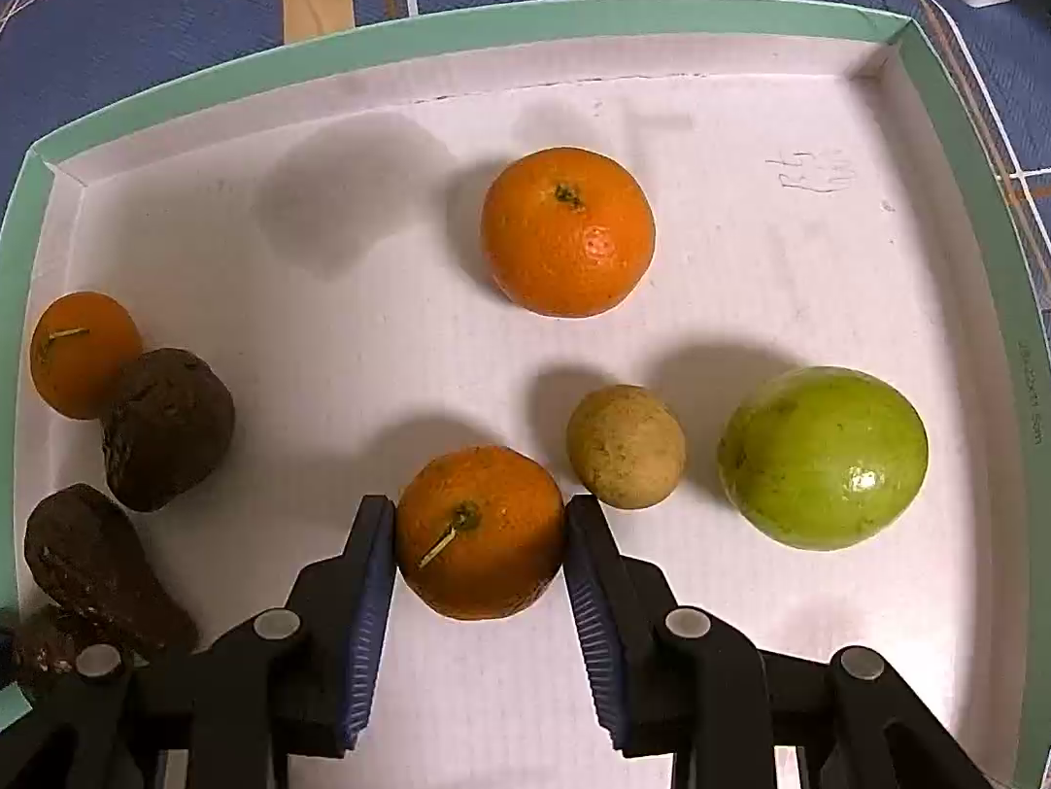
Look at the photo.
Looking at the picture, what's the actual width of the orange seen at (564, 220)? No need to be exact. ~4cm
